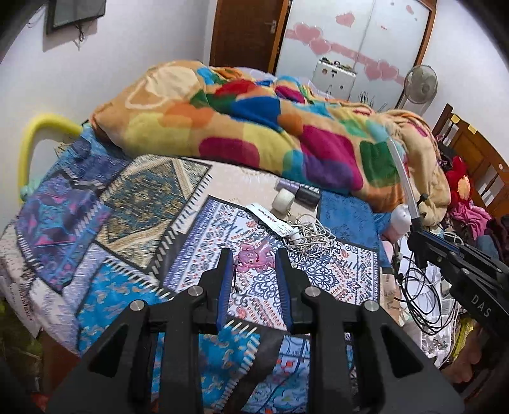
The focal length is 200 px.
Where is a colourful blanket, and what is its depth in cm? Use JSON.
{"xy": [184, 108], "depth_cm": 44.5}
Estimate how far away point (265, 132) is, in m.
0.433
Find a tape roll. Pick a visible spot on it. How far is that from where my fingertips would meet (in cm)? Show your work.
Where the fingertips would meet: at (254, 256), depth: about 13.1 cm
Tape roll: at (283, 200), depth: about 30.8 cm
Forward = object depth - fingertip depth = 30.8 - 13.1 = 17.7 cm
Right of the fingertips: about 4.6 cm
Down from the fingertips: about -4.3 cm
Total distance = sqrt(forward^2 + right^2 + down^2) = sqrt(17.7^2 + 4.6^2 + (-4.3)^2) = 18.8 cm
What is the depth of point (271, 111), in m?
0.460
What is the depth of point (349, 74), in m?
1.237
